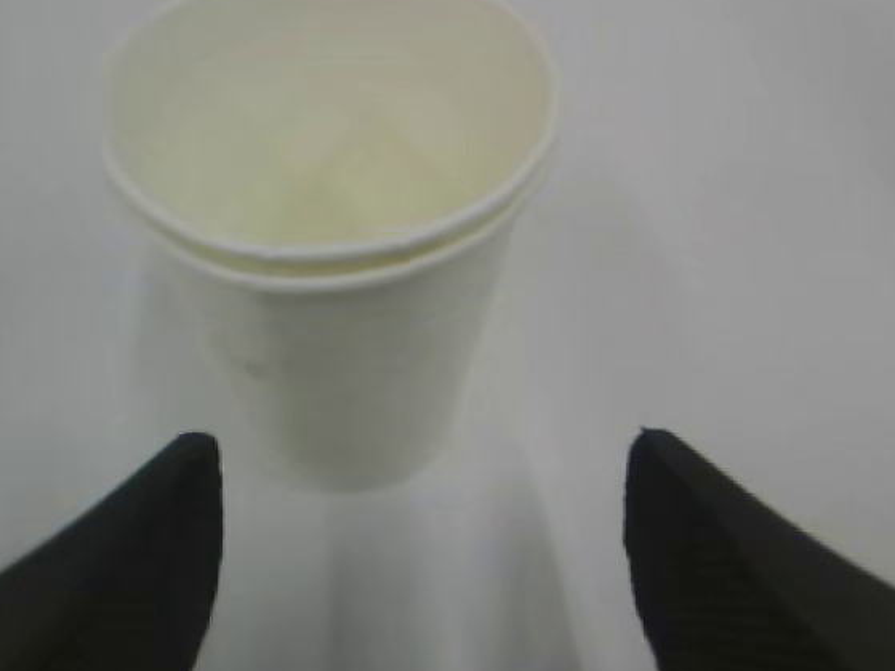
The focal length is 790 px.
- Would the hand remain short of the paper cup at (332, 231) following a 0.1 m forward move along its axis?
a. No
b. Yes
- a.
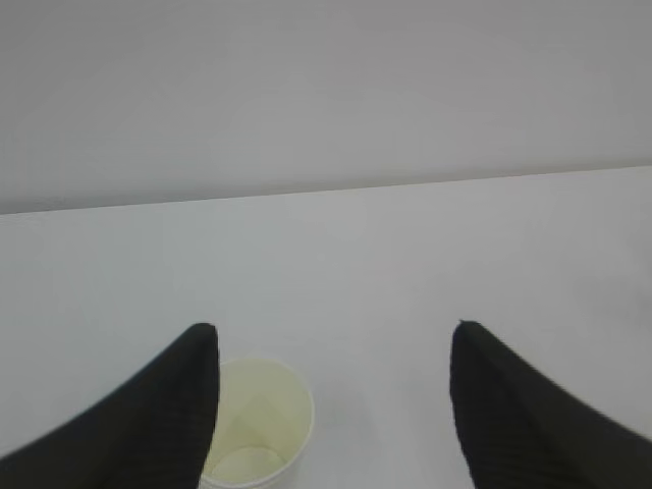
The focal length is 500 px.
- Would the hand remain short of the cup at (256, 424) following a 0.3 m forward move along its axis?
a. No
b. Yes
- a.
